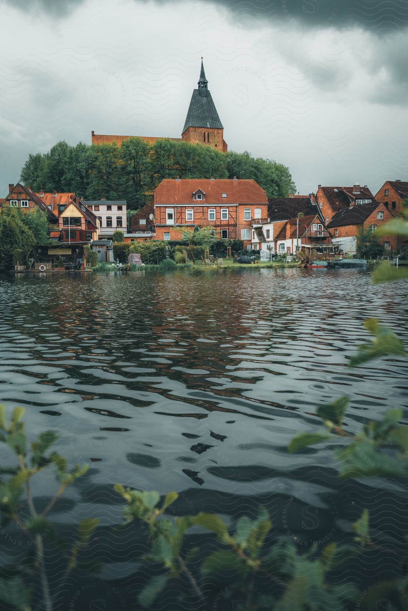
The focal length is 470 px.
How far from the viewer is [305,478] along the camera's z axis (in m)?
3.50

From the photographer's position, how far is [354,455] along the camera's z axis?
4.14 feet

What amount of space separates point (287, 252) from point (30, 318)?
57302 millimetres

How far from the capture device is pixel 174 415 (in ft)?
16.1

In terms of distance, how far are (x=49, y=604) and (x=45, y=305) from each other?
14573mm

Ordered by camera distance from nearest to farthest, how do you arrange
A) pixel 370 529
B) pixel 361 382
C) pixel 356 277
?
pixel 370 529, pixel 361 382, pixel 356 277

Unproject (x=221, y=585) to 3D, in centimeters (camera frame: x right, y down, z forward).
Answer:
(8, 135, 226)

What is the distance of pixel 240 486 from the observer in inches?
133

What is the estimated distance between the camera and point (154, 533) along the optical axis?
1.69 meters

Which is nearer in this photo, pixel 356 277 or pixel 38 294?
pixel 38 294

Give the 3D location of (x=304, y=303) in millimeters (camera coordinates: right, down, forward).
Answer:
(3367, -81, 15712)

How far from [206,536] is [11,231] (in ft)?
160

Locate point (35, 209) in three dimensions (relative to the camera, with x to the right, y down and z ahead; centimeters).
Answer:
(-2045, -1168, 5718)

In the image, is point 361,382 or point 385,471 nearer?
point 385,471

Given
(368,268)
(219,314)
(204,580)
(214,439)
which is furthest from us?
(368,268)

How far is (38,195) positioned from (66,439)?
256ft

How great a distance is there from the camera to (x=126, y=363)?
7277 millimetres

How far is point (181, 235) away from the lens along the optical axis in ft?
218

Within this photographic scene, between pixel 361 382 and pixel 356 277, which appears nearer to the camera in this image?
pixel 361 382

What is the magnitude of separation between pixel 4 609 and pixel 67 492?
1.33 metres

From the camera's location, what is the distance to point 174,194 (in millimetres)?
68503

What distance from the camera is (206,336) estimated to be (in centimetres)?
944

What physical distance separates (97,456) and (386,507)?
2252mm
